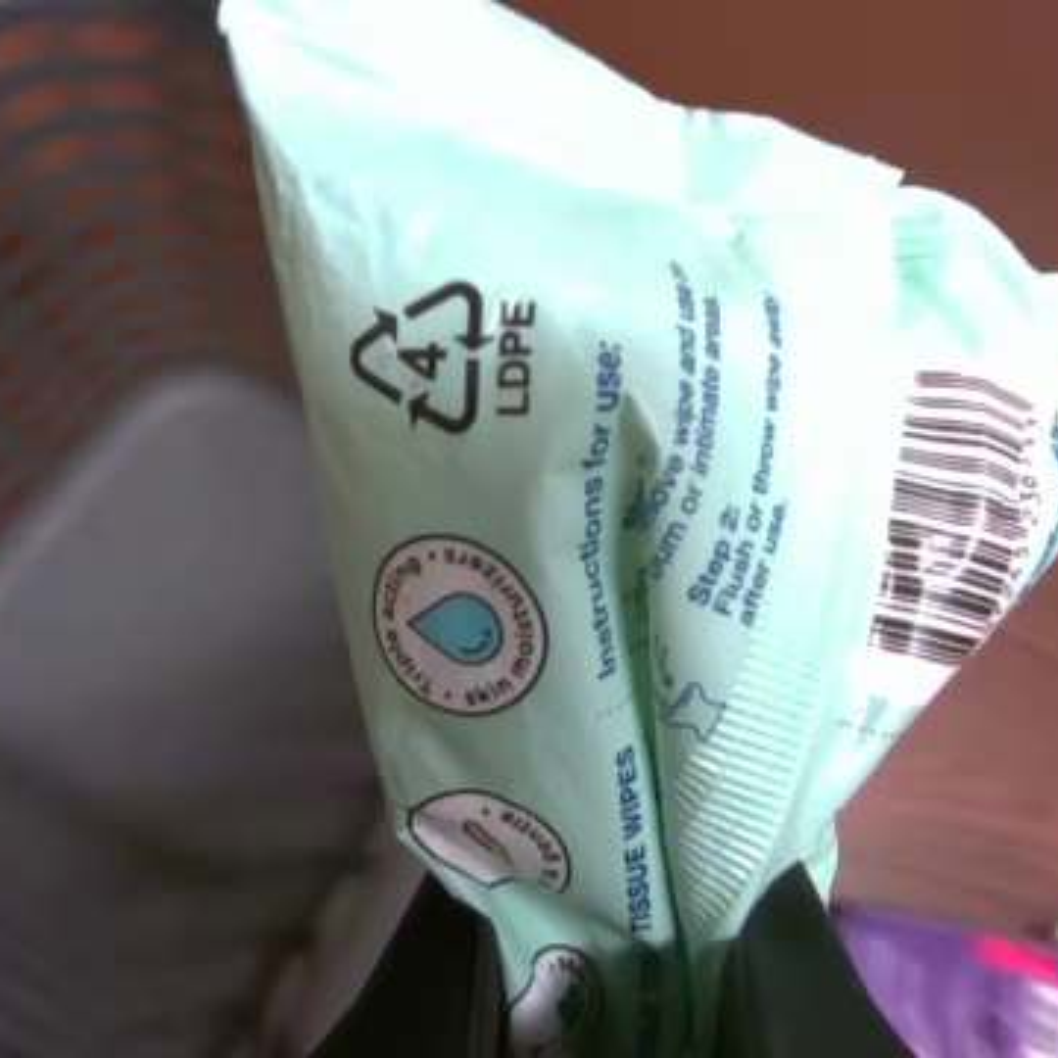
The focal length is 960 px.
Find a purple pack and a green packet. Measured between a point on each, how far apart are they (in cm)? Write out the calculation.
Purple pack: pixel (980, 994), depth ≈ 42.8 cm
Green packet: pixel (733, 424), depth ≈ 6.5 cm
Offset in the image plane ≈ 27.4 cm
Depth offset = 42.8 − 6.5 = 36.3 cm
Total distance = √(offset in the image plane² + depth offset²) = √(27.4² + 36.3²) = 45.5 cm
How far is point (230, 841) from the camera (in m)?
0.442
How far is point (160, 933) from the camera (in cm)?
42.4
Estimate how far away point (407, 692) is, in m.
0.068
